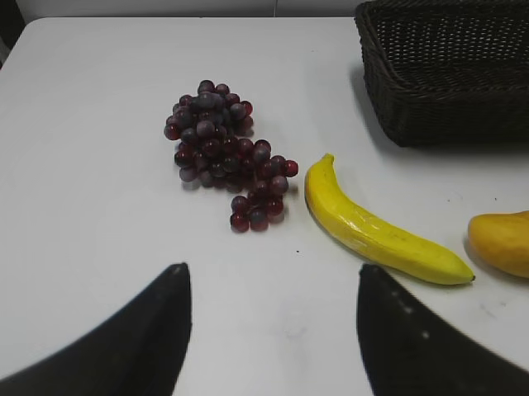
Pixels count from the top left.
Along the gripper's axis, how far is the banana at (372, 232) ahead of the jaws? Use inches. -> About 9.0 in.
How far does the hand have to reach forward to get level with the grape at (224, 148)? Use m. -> About 0.292 m.
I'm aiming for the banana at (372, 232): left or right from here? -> Right.
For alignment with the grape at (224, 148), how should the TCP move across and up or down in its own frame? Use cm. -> 4.6 cm left / 3.4 cm down.
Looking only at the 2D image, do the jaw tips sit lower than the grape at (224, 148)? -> Yes.
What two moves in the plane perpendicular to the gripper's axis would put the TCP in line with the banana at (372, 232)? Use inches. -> 3.6 in right / 3.8 in down.
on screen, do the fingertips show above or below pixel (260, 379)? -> Above.
